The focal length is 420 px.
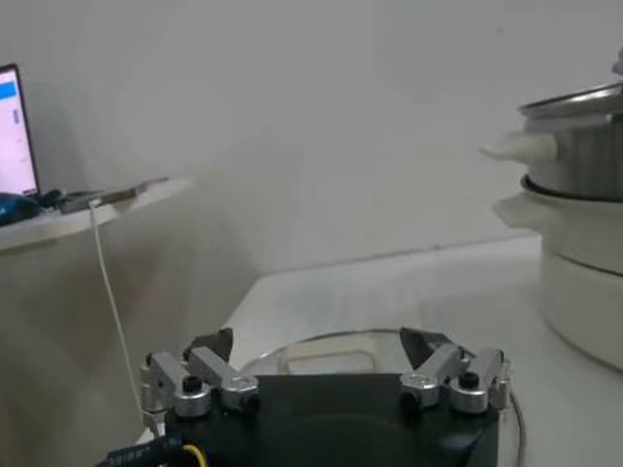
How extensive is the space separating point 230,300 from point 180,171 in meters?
0.27

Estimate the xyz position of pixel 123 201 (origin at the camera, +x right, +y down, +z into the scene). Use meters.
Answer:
(-0.206, -0.035, 0.448)

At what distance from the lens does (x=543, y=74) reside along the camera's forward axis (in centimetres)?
64.1

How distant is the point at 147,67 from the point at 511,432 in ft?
2.47

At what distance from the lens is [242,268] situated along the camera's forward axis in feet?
2.63

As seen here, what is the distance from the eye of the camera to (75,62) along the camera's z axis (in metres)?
0.75

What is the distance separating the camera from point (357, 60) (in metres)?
0.68

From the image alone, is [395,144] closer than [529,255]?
No

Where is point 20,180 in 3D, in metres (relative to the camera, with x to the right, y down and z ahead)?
(-0.505, -0.091, 0.699)

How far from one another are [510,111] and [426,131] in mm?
128

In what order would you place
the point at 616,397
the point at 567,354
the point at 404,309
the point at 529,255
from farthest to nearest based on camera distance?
1. the point at 529,255
2. the point at 404,309
3. the point at 567,354
4. the point at 616,397

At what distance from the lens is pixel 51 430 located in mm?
987

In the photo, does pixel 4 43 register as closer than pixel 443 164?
No

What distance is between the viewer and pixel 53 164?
2.660ft

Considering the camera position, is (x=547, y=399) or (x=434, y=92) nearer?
(x=547, y=399)

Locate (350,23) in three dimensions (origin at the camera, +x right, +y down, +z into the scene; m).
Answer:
(0.062, -0.332, 0.663)

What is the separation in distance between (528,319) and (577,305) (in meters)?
0.10

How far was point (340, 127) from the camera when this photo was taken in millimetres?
708

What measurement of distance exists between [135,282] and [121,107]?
0.35 m

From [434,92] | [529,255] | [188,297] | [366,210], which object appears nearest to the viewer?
[529,255]

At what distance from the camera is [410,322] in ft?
1.64

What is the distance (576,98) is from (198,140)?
574 millimetres

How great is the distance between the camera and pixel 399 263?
70.2cm
